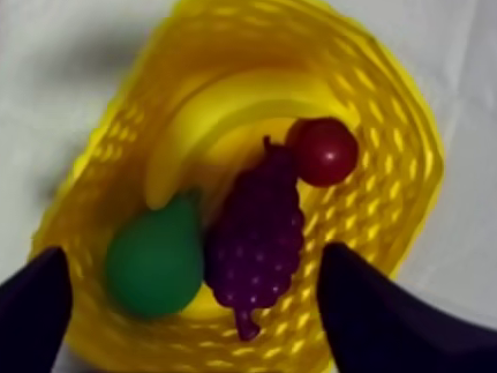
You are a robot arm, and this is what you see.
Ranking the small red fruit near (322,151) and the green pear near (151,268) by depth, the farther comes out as the small red fruit.
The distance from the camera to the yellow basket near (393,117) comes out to 0.255 meters.
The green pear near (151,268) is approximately 0.057 meters in width.
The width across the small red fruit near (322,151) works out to 0.042 meters.
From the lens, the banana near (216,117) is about 0.279 meters away.
